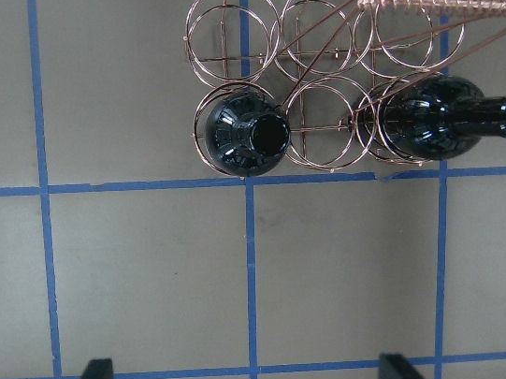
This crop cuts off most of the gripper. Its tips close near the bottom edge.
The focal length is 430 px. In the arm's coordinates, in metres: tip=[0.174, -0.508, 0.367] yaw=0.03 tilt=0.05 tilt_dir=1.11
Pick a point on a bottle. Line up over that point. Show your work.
Bottle: pixel (247, 130)
Spot straight below the gripper: (215, 238)
Gap right in the picture ≈ 0.015 m
Gap up in the picture ≈ 0.101 m
Picture right, in the arm's axes = (cos(yaw), sin(yaw)) = (cos(0.03), sin(0.03)) = (1.000, 0.030)
Picture up, in the arm's axes = (-sin(yaw), cos(yaw)) = (-0.030, 1.000)
Move = gap right × picture right + gap up × picture up = 0.015 × (1.000, 0.030) + 0.101 × (-0.030, 1.000) = (0.012, 0.101) m
Target = tip + move = (0.174, -0.508) + (0.012, 0.101) = (0.186, -0.407) m
Distance to move = √(0.012² + 0.101²) = 0.102 m
Already lined up (within 0.02 m)? 0.102 ≥ 0.02, so no
